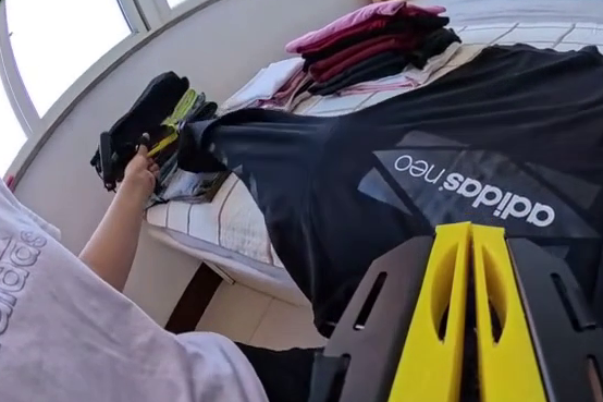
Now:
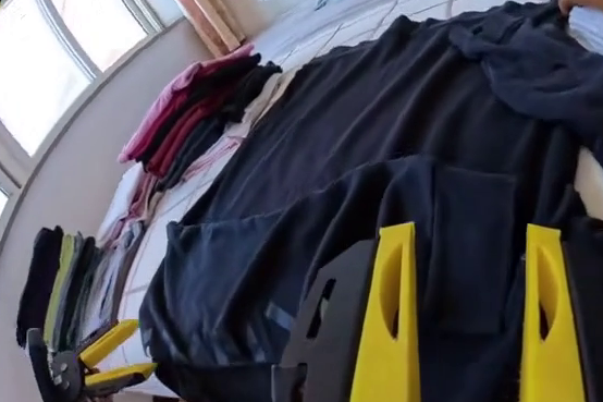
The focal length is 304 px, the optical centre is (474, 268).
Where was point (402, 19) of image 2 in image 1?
[593, 47]
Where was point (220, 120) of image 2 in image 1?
[405, 59]
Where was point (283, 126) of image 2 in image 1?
[472, 91]
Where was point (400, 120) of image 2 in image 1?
[596, 134]
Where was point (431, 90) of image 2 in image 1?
out of view
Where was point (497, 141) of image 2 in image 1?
out of view
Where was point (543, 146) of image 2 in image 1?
out of view
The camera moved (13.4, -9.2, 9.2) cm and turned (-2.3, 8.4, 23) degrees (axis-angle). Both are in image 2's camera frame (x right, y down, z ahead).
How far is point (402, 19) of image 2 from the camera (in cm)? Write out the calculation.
Match in image 1: (593, 47)
Lens distortion: too large to triangulate
Estimated depth ≈ 58.1 cm
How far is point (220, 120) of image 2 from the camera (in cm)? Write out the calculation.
Match in image 1: (405, 59)
Lens distortion: too large to triangulate
Estimated depth ≈ 54.9 cm
